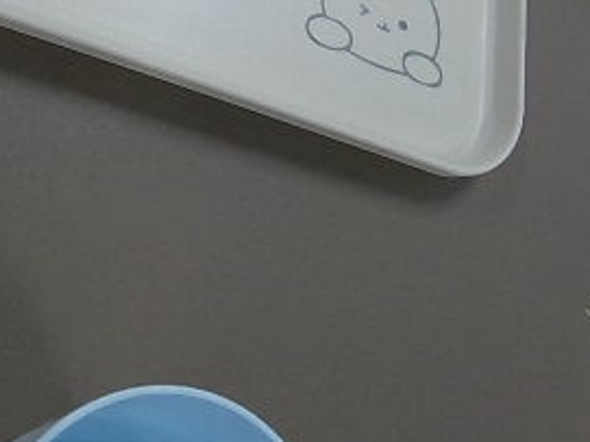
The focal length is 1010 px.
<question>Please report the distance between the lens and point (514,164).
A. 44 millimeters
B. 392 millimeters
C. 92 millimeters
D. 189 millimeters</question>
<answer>B.</answer>
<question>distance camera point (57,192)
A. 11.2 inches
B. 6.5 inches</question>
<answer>A.</answer>
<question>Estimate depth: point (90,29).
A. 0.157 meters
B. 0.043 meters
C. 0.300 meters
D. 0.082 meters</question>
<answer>C.</answer>
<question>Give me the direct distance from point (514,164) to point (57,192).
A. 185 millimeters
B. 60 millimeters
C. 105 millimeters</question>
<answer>A.</answer>
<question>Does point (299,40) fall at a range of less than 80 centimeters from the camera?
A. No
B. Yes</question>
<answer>B.</answer>
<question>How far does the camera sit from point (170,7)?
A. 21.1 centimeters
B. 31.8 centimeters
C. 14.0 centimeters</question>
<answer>B.</answer>
